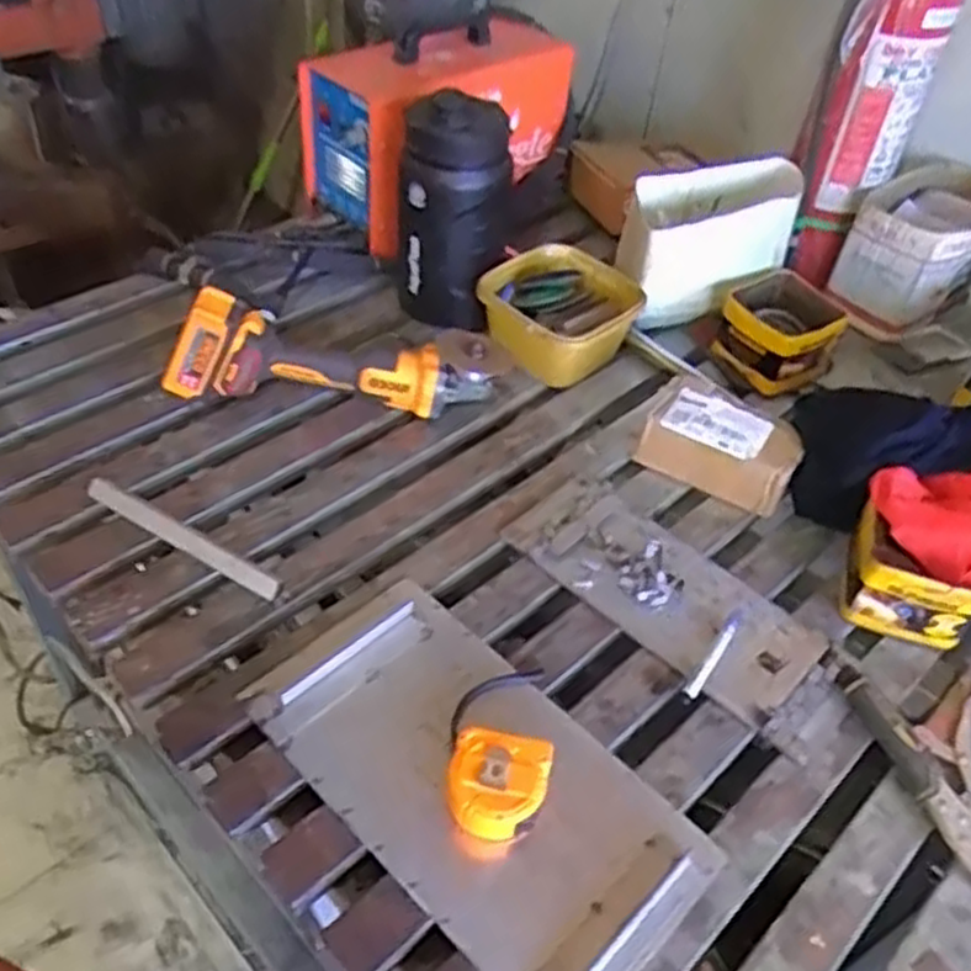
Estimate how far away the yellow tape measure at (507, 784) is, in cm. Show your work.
Edge pixels: (492, 728), (492, 843)
True size: about 9.3 cm
Size in the image = 843 - 728 = 115 px
Focal length: about 900 px
Distance from the camera = focal length * true size / size in the image = 900 * 9.3 / 115 = 72.8 cm
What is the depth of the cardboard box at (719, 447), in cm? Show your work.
Edge pixels: (650, 411), (789, 480)
True size: about 17.5 cm
Size in the image = sqrt((789 - 650)^2 + (480 - 411)^2) = 155 px
Distance from the camera = focal length * true size / size in the image = 900 * 17.5 / 155 = 101.6 cm
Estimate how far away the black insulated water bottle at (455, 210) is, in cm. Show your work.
Edge pixels: (459, 91), (443, 328)
True size: about 29.3 cm
Size in the image = sqrt((459 - 443)^2 + (328 - 91)^2) = 238 px
Distance from the camera = focal length * true size / size in the image = 900 * 29.3 / 238 = 110.8 cm
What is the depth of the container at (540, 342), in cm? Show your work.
Edge pixels: (486, 272), (613, 357)
True size: about 19.3 cm
Size in the image = sqrt((613 - 486)^2 + (357 - 272)^2) = 153 px
Distance from the camera = focal length * true size / size in the image = 900 * 19.3 / 153 = 113.5 cm
